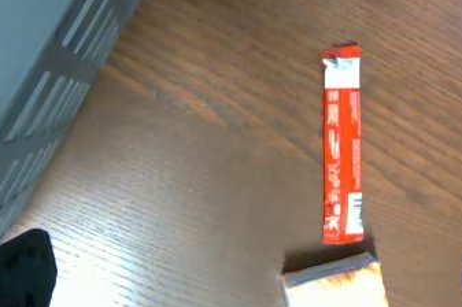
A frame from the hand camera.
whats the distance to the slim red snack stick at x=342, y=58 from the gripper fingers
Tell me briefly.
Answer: It measures 11 inches.
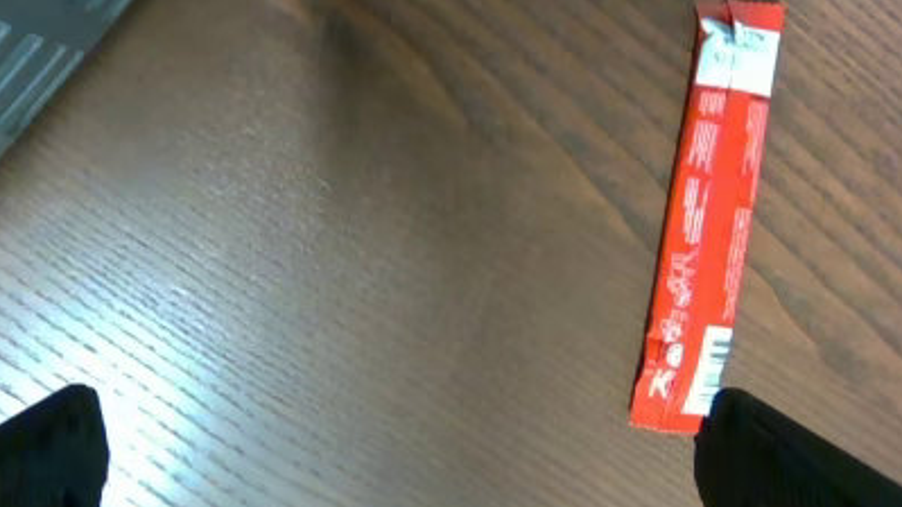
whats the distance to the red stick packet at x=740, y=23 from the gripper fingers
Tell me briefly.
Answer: It measures 9 inches.
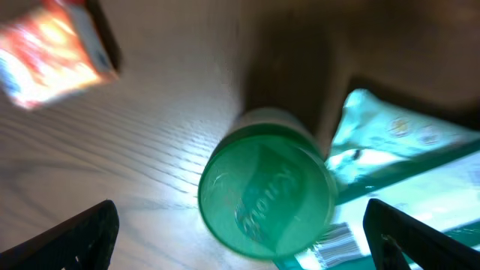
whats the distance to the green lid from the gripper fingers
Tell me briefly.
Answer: It measures 1 inch.
